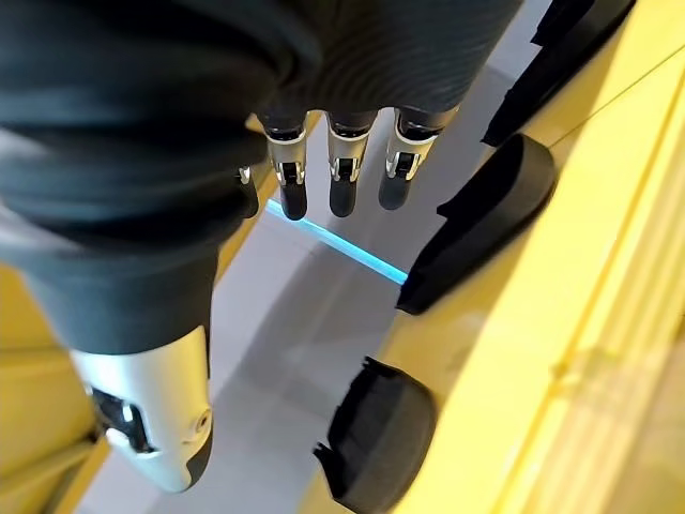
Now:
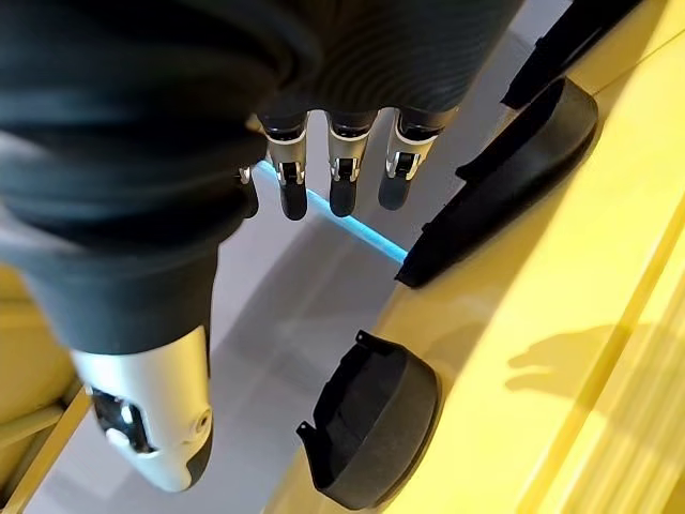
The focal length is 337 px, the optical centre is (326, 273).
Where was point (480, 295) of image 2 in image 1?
[466, 322]
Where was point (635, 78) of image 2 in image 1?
[584, 134]
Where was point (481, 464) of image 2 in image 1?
[467, 469]
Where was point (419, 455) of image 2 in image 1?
[419, 466]
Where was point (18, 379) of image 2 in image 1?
[57, 416]
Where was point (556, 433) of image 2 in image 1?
[520, 439]
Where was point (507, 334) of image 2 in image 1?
[487, 358]
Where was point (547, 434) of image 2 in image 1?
[514, 441]
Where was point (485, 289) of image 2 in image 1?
[470, 317]
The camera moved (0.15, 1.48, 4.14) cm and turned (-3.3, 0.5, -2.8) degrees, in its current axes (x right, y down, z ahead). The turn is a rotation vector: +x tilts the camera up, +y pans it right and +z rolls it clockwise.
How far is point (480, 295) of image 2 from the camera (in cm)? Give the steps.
Same point in image 1: (466, 322)
Lens distortion: small
With the camera's turn undone = (466, 322) rotated by (3.3, -0.5, 2.8) degrees = (460, 309)
Disparity in x = 460 - 480 = -20 px
Pixels from centre = 460 - 326 = 134 px
Depth = (focal length · move right - pixels from centre · move ahead) / disparity = (337 · 0.15 - 134 · 4.14) / (-20) = (50.55 - 554.76) / (-20) = -504.21 / (-20) = 25.2 cm
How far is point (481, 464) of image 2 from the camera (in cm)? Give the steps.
Same point in image 1: (467, 469)
Lens distortion: small
With the camera's turn undone = (467, 469) rotated by (3.3, -0.5, 2.8) degrees = (450, 449)
Disparity in x = 450 - 481 = -31 px
Pixels from centre = 450 - 326 = 124 px
Depth = (focal length · move right - pixels from centre · move ahead) / disparity = (337 · 0.15 - 124 · 4.14) / (-31) = (50.55 - 513.36) / (-31) = -462.81 / (-31) = 14.9 cm
